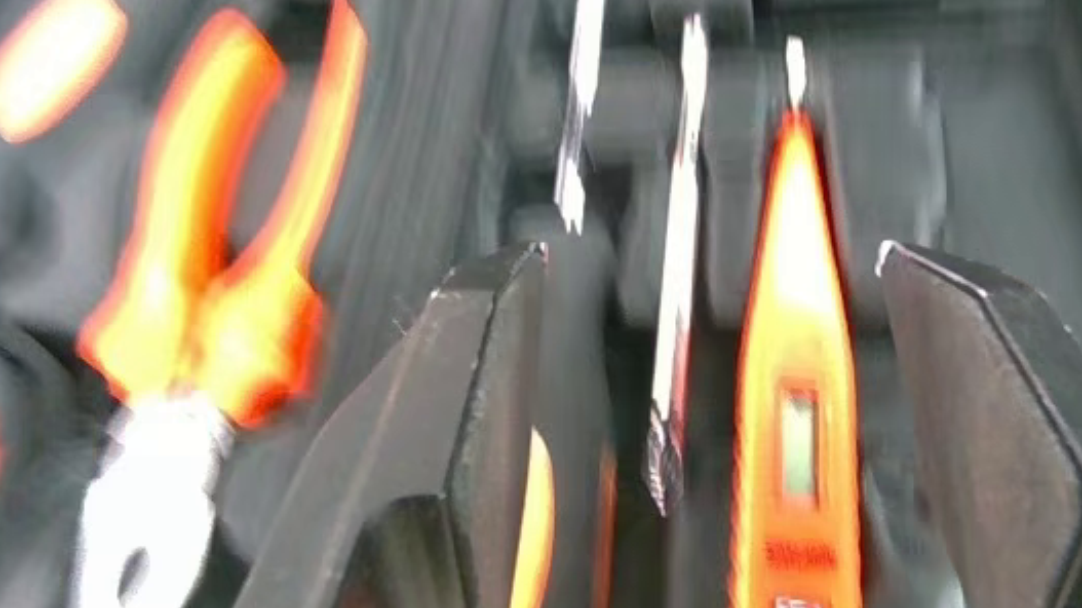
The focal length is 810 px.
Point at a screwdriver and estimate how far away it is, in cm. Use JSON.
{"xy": [795, 580], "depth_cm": 10.8}
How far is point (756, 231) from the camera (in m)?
0.142
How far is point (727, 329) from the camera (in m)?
0.136
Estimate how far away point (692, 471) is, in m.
0.127
